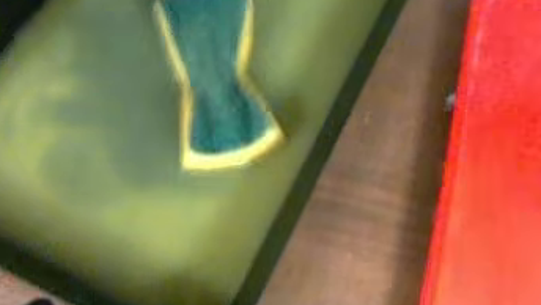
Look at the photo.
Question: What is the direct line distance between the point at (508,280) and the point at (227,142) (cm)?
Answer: 17.8 centimeters

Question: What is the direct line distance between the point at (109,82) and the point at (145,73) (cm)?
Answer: 2.0 centimeters

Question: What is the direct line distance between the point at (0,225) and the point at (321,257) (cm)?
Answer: 16.4 centimeters

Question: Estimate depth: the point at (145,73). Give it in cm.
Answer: 29.4 centimeters

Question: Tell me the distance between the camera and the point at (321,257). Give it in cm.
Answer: 27.9 centimeters

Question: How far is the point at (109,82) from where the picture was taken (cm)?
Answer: 29.0 centimeters

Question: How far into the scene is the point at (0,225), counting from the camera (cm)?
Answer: 26.7 centimeters

